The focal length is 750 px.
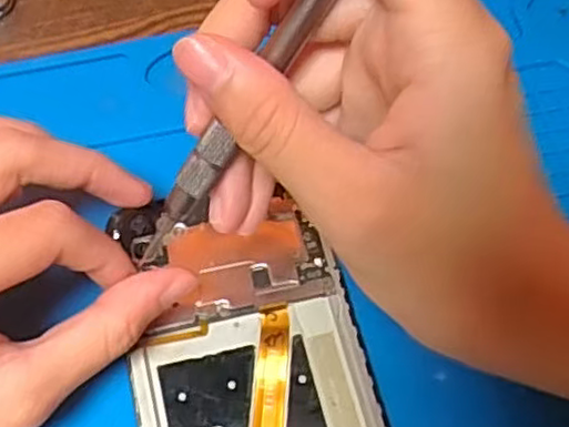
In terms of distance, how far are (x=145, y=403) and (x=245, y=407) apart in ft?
0.098

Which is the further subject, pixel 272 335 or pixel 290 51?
pixel 272 335

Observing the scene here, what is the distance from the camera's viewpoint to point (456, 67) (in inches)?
6.12

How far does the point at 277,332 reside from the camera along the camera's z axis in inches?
9.26

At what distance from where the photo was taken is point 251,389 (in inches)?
8.98

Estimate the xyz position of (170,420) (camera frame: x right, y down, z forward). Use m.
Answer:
(-0.034, 0.062, 0.223)

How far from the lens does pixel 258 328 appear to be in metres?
0.235

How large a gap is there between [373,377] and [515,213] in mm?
81

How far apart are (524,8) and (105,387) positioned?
0.205 m

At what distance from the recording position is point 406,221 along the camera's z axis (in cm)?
16.8

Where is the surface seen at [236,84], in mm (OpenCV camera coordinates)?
(-11, -29, 169)

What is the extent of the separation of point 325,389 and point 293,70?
98 mm

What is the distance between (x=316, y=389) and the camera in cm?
22.9

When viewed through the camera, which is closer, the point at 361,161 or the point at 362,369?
the point at 361,161

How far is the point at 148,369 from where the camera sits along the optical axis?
0.744ft

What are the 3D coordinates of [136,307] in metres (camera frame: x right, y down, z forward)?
(-0.041, 0.026, 0.206)

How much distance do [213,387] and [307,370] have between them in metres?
0.029

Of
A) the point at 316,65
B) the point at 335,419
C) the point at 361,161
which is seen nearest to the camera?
the point at 361,161

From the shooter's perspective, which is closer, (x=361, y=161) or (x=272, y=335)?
(x=361, y=161)

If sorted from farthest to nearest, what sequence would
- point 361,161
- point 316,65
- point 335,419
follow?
1. point 335,419
2. point 316,65
3. point 361,161

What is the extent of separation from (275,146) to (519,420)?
0.392 feet

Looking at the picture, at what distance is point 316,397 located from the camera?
0.228 meters

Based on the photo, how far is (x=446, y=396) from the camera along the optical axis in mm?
233
